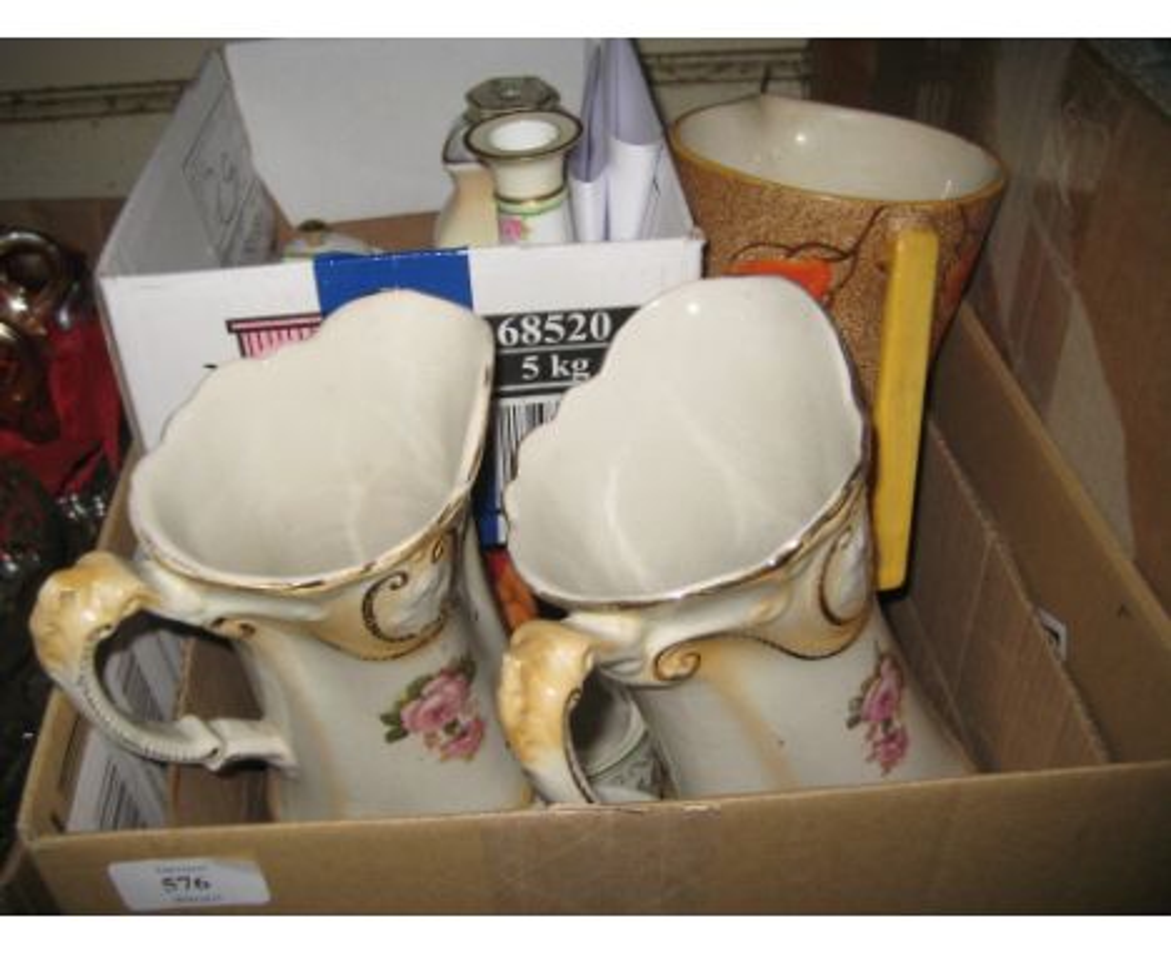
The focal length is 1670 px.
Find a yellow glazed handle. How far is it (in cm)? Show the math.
Pixel: (902, 396)
Endpoints: (887, 589), (914, 228)
Size in pixels = √((914 − 887)² + (589 − 228)²) = 362 px
True size ≈ 13.2 cm
Depth = focal length × true size ÷ size in pixels = 1670 × 13.2 ÷ 362 = 60.9 cm
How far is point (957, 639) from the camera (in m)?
0.757
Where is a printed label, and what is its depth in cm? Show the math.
Pixel: (188, 884)
Endpoints: (111, 879), (266, 884)
Size in pixels = √((266 − 111)² + (884 − 879)²) = 155 px
True size ≈ 5.3 cm
Depth = focal length × true size ÷ size in pixels = 1670 × 5.3 ÷ 155 = 57.1 cm
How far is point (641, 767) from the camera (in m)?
0.678
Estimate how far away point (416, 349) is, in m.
0.620
